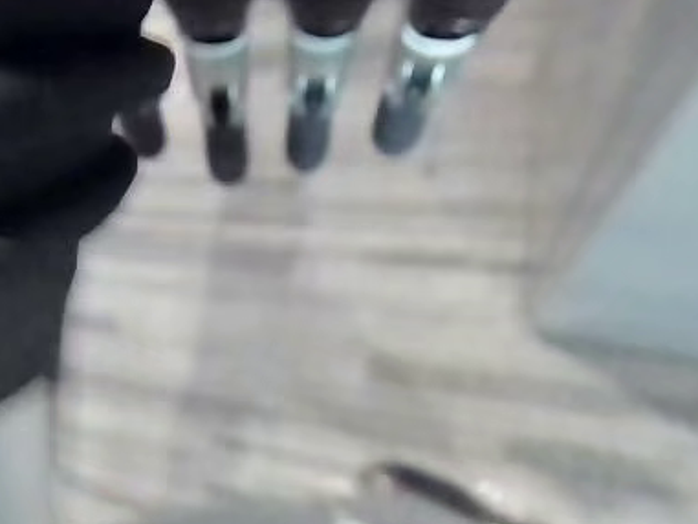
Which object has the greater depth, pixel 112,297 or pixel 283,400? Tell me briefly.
Between pixel 112,297 and pixel 283,400, the greater distance from the camera belongs to pixel 112,297.
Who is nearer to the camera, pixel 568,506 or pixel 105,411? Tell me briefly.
Of the two, pixel 568,506 and pixel 105,411, the one nearest the camera is pixel 568,506.
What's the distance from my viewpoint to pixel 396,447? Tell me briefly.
The camera sees pixel 396,447 at a depth of 638 mm.
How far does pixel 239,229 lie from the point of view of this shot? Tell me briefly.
The range from the camera to pixel 239,229 is 722 mm.
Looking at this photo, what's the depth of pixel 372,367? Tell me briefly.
In this image, the depth of pixel 372,367 is roughly 652 mm.
